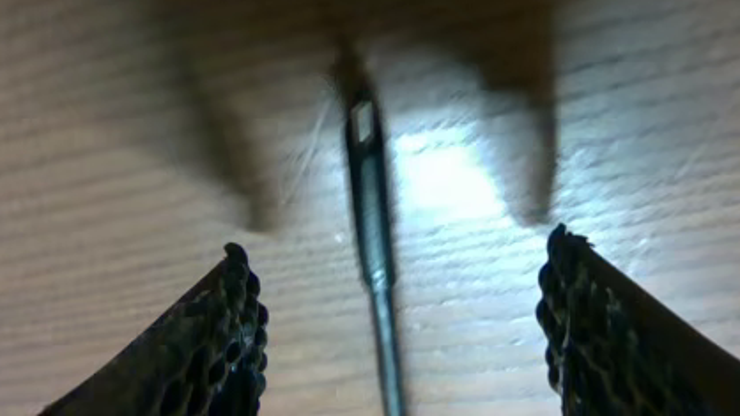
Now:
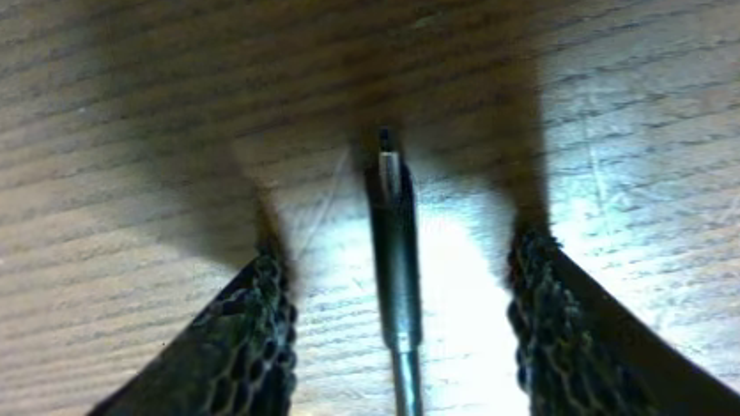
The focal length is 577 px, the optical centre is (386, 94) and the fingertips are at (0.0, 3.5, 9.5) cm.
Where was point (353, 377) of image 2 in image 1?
[338, 319]
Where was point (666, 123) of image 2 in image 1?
[622, 85]
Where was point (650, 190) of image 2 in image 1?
[610, 147]
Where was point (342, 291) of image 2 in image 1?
[326, 237]
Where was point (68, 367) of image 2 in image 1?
[78, 305]
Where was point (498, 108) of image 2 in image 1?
[465, 69]
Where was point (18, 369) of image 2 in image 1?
[34, 305]
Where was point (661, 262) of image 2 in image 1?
[622, 216]
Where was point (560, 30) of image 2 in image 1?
out of view
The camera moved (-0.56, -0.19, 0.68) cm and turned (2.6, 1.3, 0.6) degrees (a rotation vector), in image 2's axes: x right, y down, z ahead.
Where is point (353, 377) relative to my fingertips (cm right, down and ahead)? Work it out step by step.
Match in image 1: (338, 319)
Lens distortion: small
With the camera's turn undone = (338, 319) rotated by (-2.6, -1.3, -0.6) degrees = (326, 351)
Parallax in x = 326 - 353 = -27 px
Pixels from centre = 326 - 386 = -60 px
Depth = (focal length · move right - pixels from centre · move ahead) / parallax = (577 · (-0.56) - (-60) · 0.68) / (-27) = (-323.12 - (-40.8)) / (-27) = -282.32 / (-27) = 10.5 cm
Right of the camera = (x - centre x) · depth / focal length = (353 - 386) · 10.5 / 577 = -0.6 cm
Down from the camera = (y - centre y) · depth / focal length = (377 - 94) · 10.5 / 577 = 5.1 cm
Offset = (right, down, depth) - fingertips = (-0.6, 5.1, 10.5) - (0.0, 3.5, 9.5) = (-0.6, 1.6, 1.0) cm
Between the fingers? no
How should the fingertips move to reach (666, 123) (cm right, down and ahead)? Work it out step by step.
Match in image 1: (622, 85)
Lens distortion: small
With the camera's turn undone = (622, 85) rotated by (-2.6, -1.3, -0.6) degrees = (607, 109)
Parallax in x = 607 - 666 = -59 px
Pixels from centre = 607 - 386 = 221 px
Depth = (focal length · move right - pixels from centre · move ahead) / parallax = (577 · (-0.56) - 221 · 0.68) / (-59) = (-323.12 - 150.28) / (-59) = -473.4 / (-59) = 8.0 cm
Right of the camera = (x - centre x) · depth / focal length = (666 - 386) · 8.0 / 577 = 3.9 cm
Down from the camera = (y - centre y) · depth / focal length = (123 - 94) · 8.0 / 577 = 0.4 cm
Offset = (right, down, depth) - fingertips = (3.9, 0.4, 8.0) - (0.0, 3.5, 9.5) = (3.9, -3.1, -1.5) cm
Between the fingers? no
